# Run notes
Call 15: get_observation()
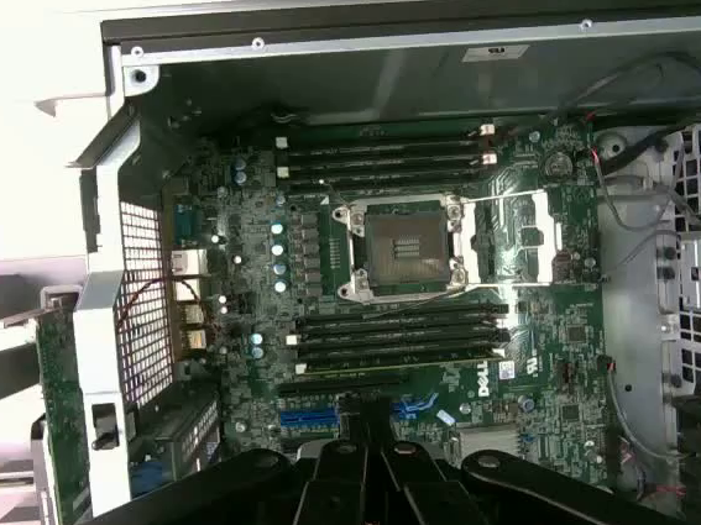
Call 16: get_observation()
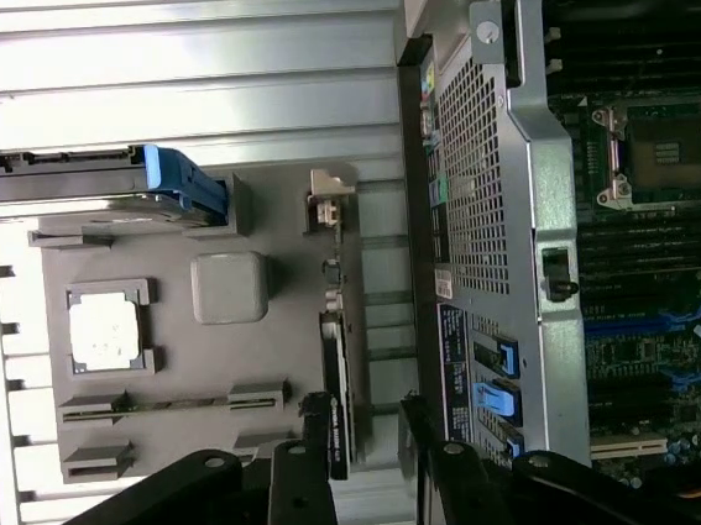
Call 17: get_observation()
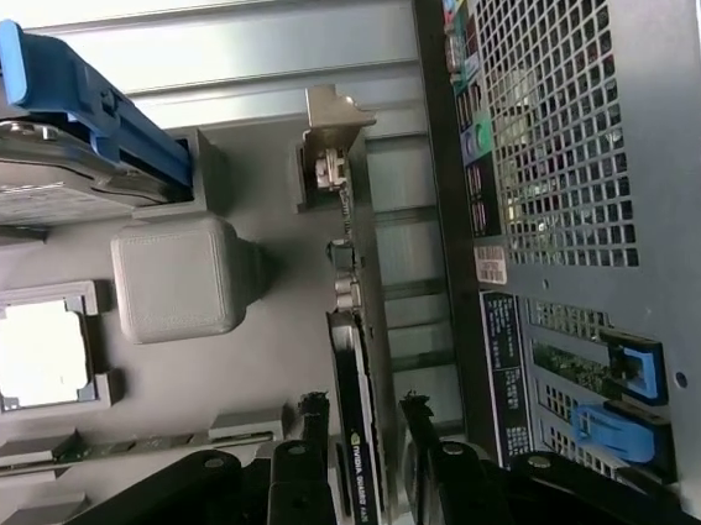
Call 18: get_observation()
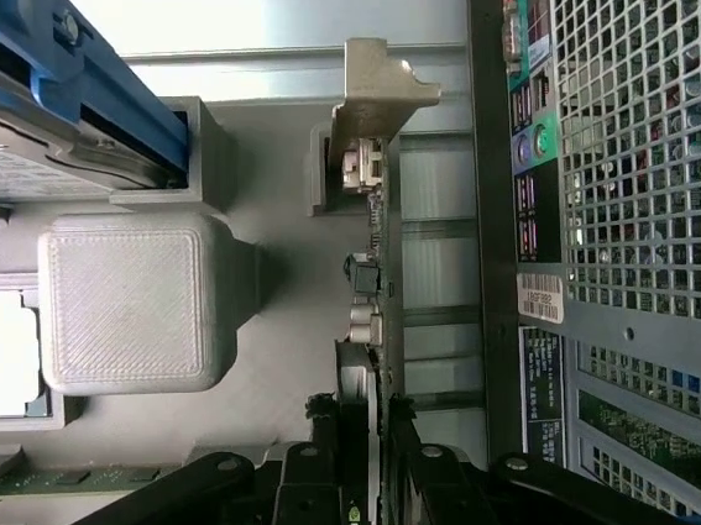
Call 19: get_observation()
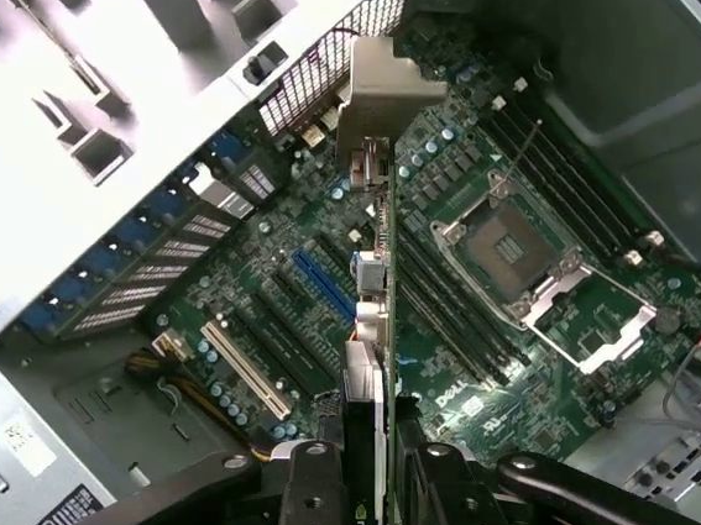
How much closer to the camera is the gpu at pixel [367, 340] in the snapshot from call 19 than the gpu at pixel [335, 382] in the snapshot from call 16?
0.10 m

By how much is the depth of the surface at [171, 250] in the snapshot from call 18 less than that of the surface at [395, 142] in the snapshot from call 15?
0.28 m

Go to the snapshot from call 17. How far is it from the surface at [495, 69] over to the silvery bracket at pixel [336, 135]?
0.09 m

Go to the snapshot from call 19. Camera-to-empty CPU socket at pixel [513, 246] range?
0.35 m

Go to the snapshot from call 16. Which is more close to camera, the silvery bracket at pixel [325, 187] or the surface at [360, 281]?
the silvery bracket at pixel [325, 187]

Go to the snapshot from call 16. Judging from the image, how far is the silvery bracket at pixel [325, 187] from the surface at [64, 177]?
0.10 m

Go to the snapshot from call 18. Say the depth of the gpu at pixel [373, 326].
0.15 m

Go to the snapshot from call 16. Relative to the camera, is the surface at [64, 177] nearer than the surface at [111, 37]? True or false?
true

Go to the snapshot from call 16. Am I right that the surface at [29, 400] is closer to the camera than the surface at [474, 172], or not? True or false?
false

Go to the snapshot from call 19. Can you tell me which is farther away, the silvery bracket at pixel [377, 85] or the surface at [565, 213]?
the surface at [565, 213]

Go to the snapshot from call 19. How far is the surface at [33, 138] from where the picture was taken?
0.36 m

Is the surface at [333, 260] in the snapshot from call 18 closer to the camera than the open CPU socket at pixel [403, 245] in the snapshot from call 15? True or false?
true

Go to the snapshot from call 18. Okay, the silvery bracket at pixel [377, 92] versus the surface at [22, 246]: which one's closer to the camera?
the silvery bracket at pixel [377, 92]

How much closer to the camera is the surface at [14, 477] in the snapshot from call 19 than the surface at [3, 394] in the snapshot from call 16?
0.13 m

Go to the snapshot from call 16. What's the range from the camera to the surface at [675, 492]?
0.32 m

